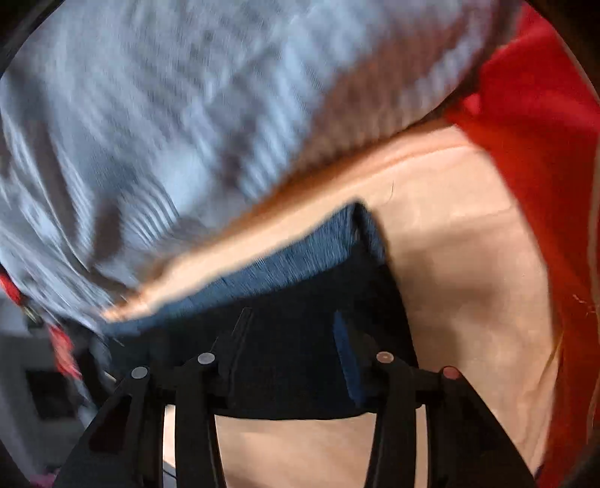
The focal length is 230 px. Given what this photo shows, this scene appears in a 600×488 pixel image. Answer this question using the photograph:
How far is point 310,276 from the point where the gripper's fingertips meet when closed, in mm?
72

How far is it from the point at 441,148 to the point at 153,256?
0.36 m

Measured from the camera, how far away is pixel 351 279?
0.572 ft

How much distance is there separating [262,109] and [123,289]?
0.43m

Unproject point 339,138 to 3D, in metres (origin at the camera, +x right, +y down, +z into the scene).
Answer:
(0.034, -0.091, 0.164)

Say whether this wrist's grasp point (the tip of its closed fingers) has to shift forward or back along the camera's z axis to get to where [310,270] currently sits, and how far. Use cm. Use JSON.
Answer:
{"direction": "forward", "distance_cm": 6.9}

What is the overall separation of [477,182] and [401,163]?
7.1cm

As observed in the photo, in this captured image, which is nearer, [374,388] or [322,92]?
[374,388]

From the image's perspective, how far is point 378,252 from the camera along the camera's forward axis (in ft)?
0.57

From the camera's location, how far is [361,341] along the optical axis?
8.6 cm

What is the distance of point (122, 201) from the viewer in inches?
7.02

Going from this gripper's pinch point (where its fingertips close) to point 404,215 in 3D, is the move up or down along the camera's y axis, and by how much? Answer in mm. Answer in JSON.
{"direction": "up", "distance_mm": 67}

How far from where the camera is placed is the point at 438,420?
0.157 feet

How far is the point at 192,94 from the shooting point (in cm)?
11.7

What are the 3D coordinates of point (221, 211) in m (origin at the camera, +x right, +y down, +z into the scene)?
(-0.071, -0.039, 0.206)

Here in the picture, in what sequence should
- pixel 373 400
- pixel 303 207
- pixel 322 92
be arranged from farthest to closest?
pixel 303 207, pixel 322 92, pixel 373 400

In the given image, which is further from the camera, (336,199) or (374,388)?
(336,199)

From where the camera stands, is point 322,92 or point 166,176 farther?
point 166,176

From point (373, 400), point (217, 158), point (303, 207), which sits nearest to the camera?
point (373, 400)

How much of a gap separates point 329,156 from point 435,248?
116 millimetres

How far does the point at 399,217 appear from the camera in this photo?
0.17m

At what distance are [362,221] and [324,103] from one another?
0.313 ft

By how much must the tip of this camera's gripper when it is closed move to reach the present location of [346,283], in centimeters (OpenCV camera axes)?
(3.8, -1.2, 4.7)

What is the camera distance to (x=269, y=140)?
0.15 metres

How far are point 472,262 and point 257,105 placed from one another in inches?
7.39

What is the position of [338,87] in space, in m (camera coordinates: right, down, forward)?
(0.026, -0.104, 0.116)

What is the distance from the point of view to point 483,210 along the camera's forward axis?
13.5 cm
